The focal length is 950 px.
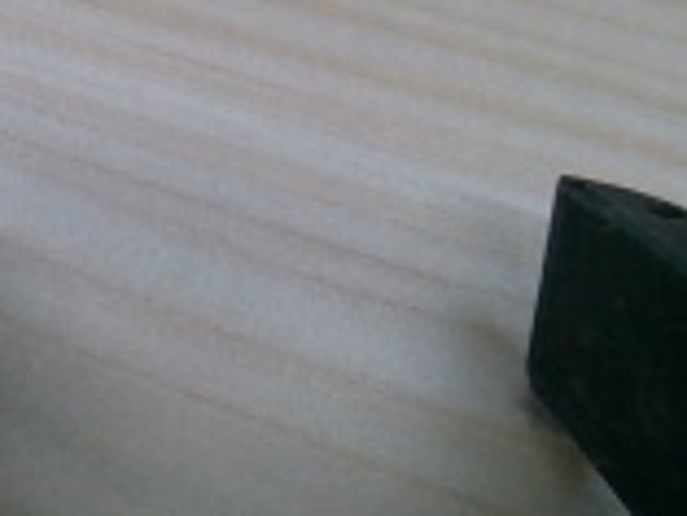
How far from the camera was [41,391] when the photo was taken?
100 mm

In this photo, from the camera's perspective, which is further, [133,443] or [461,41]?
[461,41]

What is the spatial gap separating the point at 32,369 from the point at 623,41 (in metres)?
0.09

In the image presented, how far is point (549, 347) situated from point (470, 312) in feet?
0.04

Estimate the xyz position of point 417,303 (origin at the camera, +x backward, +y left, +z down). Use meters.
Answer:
(-0.114, -0.008, 0.005)

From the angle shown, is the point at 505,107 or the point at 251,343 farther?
the point at 505,107

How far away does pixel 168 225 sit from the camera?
4.38 inches

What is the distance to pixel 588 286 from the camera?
8.8 centimetres

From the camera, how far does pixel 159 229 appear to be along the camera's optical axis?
0.363 ft

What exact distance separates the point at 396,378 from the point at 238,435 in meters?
0.02

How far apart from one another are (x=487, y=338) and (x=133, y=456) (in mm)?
42

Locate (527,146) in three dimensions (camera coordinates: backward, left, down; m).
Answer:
(-0.126, -0.022, -0.014)

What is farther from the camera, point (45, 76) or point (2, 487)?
point (45, 76)

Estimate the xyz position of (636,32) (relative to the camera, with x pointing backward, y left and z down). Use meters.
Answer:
(-0.138, -0.038, -0.031)

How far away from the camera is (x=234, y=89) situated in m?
0.12

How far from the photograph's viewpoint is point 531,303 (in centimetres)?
11.7

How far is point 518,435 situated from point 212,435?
0.03m

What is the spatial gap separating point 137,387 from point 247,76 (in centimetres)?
4.4

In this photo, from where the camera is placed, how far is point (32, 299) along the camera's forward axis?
0.10 metres

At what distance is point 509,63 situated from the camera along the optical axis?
13.2 cm

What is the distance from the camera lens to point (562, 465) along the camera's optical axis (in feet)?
0.36
